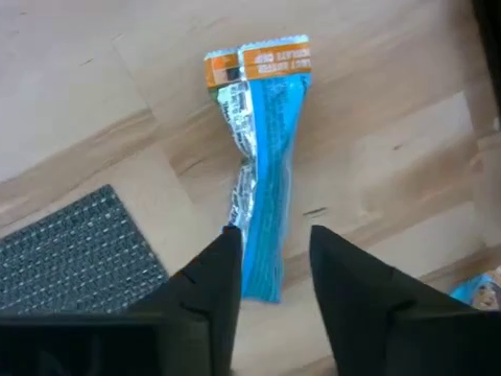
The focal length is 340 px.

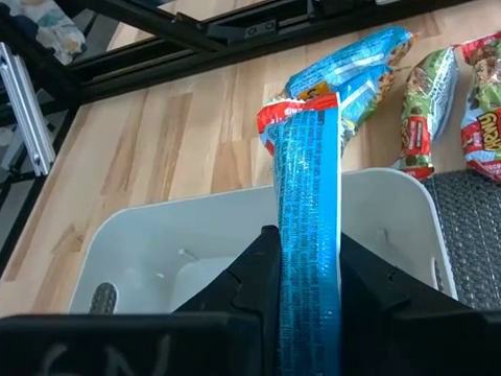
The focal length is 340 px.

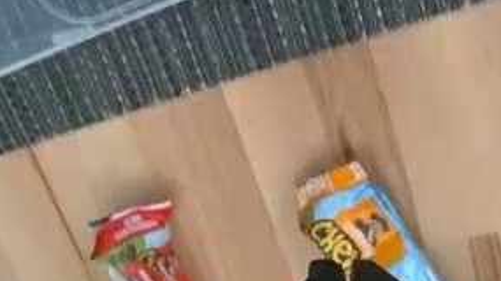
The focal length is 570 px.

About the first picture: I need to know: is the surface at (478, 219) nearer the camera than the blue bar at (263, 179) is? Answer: no
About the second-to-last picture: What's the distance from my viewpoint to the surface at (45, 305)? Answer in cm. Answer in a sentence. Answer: The surface at (45, 305) sits about 31.9 centimetres away.
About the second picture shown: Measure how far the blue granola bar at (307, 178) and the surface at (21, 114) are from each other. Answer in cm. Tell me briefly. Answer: Best guess: 43.8 centimetres.
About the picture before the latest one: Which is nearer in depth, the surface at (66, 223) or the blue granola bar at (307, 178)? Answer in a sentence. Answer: The blue granola bar at (307, 178) is the nearer one.
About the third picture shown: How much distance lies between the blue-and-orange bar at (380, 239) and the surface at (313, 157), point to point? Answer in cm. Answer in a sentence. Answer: That's roughly 4.2 centimetres.
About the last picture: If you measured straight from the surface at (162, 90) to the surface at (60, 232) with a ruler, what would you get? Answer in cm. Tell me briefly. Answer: Somewhere around 8.9 centimetres.
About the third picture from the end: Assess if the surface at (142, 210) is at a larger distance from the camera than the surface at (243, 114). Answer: yes
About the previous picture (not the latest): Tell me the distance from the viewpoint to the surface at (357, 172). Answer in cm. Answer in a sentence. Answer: It's 16.4 centimetres away.
